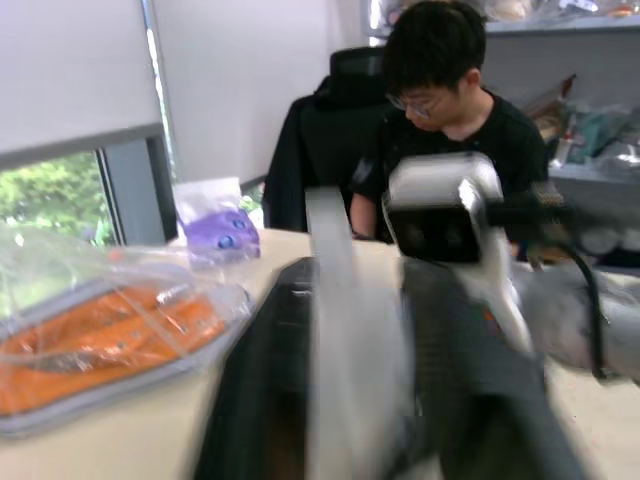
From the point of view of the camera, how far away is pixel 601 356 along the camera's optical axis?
0.215 m

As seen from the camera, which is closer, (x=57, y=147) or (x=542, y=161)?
(x=57, y=147)

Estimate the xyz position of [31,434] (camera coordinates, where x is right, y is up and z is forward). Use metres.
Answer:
(-0.236, -0.157, 0.322)

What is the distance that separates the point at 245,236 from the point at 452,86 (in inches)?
21.31

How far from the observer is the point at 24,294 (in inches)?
13.33

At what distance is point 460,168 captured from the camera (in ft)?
0.546

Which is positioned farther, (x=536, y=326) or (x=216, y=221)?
(x=216, y=221)

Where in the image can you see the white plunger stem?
(335, 300)

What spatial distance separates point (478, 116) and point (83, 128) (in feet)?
2.674

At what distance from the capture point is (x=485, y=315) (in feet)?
0.243

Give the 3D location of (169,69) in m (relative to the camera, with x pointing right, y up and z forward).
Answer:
(-0.338, 0.401, 0.892)

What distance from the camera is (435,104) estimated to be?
0.833 metres

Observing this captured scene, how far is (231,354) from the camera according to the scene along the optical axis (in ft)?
0.223

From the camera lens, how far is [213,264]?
0.471 meters

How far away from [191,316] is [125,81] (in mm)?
630

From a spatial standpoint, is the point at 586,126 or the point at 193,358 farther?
the point at 586,126

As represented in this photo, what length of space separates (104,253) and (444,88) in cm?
71.5

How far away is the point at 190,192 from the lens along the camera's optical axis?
0.598m
